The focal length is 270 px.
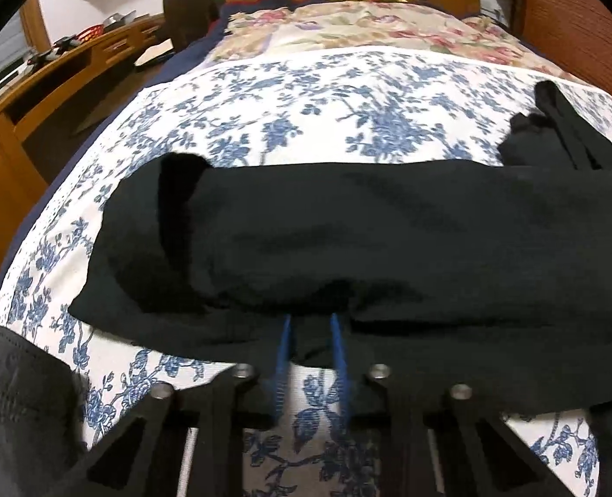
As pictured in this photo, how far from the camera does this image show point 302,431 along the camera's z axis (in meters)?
0.083

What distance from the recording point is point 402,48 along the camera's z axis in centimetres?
36.0

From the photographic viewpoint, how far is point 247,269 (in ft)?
0.385

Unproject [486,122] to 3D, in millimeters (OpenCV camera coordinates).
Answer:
(174, -124, 198)

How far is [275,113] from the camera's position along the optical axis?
21.5 cm

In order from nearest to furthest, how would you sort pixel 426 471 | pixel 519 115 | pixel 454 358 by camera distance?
1. pixel 426 471
2. pixel 454 358
3. pixel 519 115

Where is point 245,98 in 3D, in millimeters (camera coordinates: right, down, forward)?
(-66, -162, 254)

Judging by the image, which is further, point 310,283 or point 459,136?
point 459,136

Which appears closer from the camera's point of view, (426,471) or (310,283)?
(426,471)

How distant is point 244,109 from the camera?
234mm

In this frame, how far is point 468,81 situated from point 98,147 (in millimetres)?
506

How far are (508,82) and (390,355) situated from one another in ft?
1.589

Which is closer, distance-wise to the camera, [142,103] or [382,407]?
[382,407]

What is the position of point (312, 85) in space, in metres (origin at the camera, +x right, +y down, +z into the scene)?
(0.006, -0.178, 0.257)

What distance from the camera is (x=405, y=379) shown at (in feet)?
0.231

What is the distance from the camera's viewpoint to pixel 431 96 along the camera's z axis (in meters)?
0.227

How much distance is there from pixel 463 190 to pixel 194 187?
0.473ft

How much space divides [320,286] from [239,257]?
39mm

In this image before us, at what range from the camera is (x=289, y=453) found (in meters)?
0.079

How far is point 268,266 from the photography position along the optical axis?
11.7 centimetres

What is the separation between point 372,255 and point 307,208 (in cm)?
3.7

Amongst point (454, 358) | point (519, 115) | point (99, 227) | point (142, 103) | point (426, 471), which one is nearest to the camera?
point (426, 471)

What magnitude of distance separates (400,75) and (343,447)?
13.94 inches
